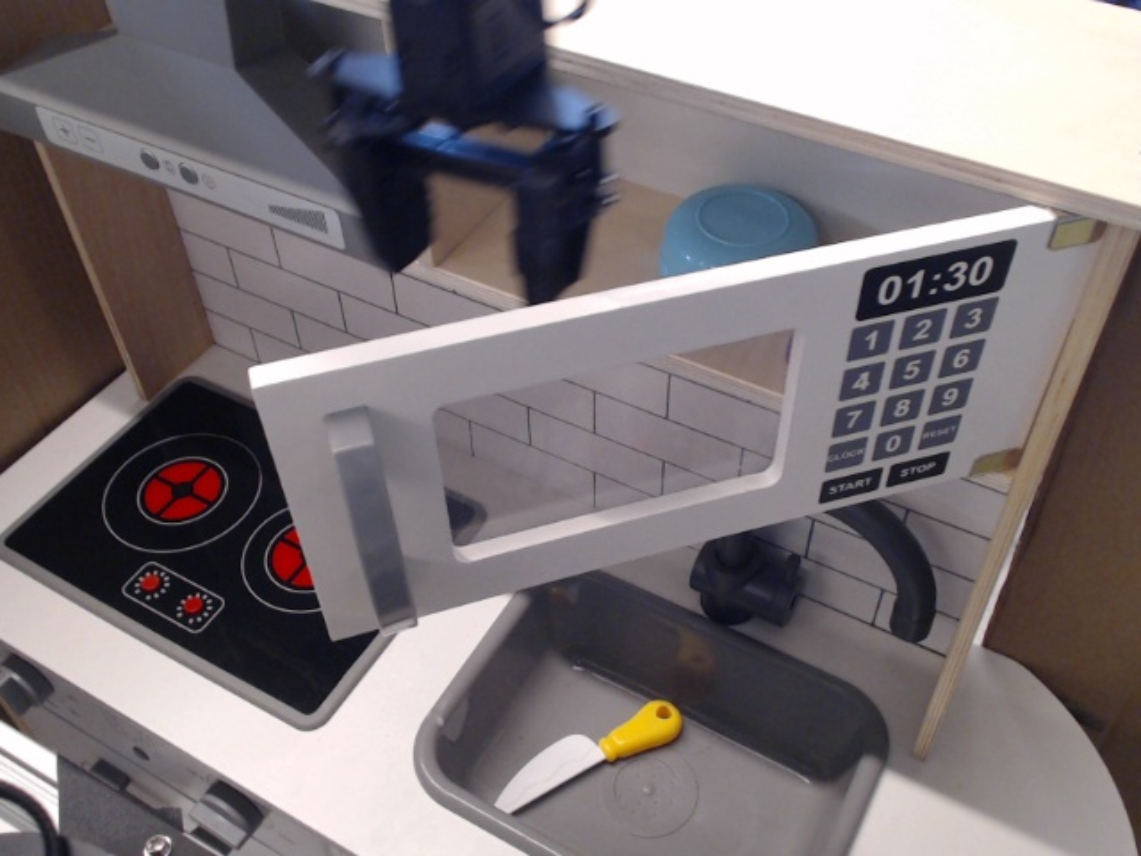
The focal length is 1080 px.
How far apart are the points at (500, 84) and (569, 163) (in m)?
0.03
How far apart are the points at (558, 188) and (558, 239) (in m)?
0.02
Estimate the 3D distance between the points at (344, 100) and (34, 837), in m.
0.23
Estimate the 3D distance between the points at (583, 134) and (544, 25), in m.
0.05
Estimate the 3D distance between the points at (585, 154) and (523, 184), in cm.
2.0
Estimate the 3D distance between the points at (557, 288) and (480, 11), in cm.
8.9
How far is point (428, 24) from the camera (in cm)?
29.9
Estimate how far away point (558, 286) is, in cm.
35.0
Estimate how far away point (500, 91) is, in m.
0.32
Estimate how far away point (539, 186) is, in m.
0.31
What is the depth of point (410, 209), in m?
0.37
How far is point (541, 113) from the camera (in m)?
0.31
